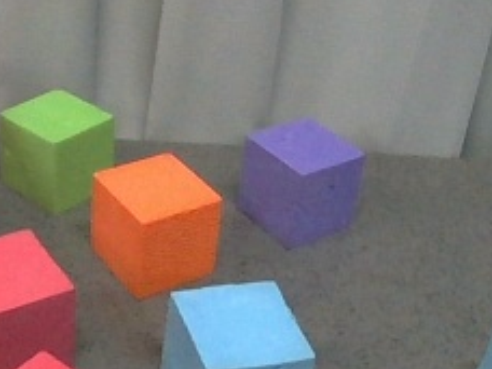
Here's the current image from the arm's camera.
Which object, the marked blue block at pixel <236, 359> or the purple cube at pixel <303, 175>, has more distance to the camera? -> the purple cube
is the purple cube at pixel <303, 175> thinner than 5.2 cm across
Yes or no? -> no
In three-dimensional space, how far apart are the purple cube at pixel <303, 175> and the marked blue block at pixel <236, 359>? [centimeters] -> about 19.1 cm
